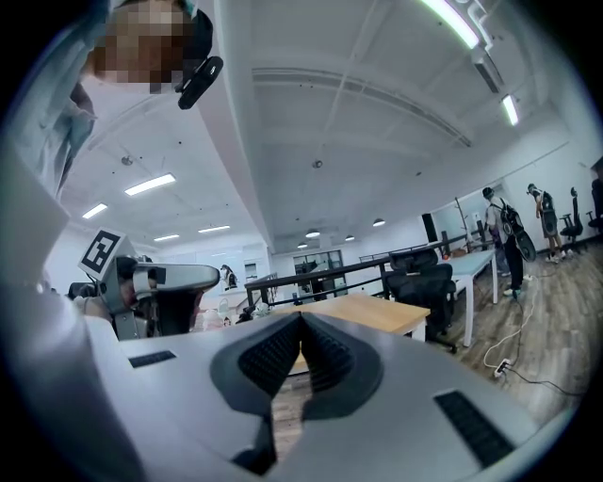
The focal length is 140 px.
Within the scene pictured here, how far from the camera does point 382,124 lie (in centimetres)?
219.5

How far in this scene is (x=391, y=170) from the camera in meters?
3.669

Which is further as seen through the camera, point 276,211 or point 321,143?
point 276,211

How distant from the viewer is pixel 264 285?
133.0 centimetres

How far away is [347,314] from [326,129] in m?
3.017

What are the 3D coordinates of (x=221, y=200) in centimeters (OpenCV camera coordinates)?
(-270.5, -140.4, 424.6)

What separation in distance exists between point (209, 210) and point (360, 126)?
5262 mm

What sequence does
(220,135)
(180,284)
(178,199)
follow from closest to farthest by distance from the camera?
(180,284) < (220,135) < (178,199)

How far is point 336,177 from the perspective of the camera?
382.9cm

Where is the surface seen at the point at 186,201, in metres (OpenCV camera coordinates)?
(-3.758, -1.294, 3.710)

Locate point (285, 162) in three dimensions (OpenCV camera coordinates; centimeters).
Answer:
(-42.8, -187.5, 305.9)

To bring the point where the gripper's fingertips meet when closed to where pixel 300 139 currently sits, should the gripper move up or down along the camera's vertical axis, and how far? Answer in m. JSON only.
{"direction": "up", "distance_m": 2.127}

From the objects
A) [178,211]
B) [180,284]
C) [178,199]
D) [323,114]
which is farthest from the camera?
[178,211]

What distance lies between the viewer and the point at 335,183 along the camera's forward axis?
408.3cm

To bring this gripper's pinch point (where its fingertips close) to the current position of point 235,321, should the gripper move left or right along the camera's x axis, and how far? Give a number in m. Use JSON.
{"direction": "left", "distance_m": 0.473}

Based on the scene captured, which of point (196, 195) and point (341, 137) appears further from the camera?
point (196, 195)

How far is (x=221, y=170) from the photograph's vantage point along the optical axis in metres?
3.051

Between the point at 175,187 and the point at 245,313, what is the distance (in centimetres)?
419.4

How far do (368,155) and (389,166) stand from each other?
0.928m

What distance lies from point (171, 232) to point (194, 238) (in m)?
1.051

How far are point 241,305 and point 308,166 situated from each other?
10.819ft

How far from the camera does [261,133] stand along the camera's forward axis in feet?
7.245

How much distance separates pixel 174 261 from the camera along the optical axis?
4.523 meters

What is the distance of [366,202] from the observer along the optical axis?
5.493 meters

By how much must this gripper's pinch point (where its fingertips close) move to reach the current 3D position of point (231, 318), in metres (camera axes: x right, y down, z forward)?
(-0.459, 0.443, 0.691)

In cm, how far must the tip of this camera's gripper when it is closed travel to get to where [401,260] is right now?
102.3

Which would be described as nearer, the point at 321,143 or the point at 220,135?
the point at 220,135
